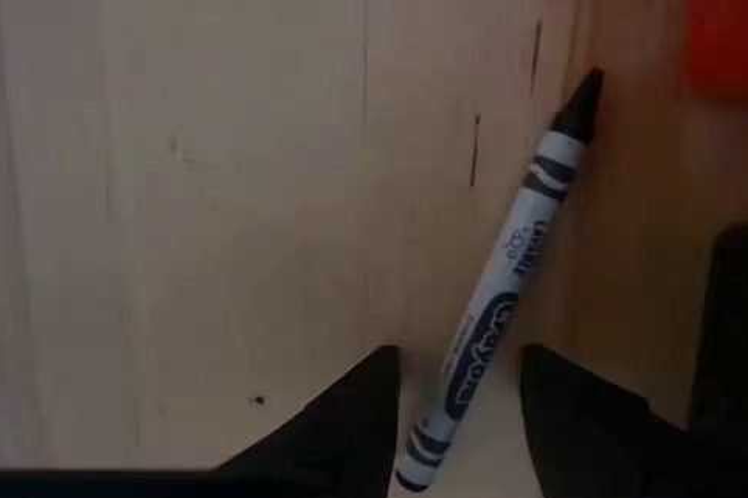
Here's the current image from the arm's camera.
Lengthwise, the grey-and-white wrapper comes in at around 3.0 inches.
The grey-and-white wrapper has a depth from the camera of 3.7 inches.
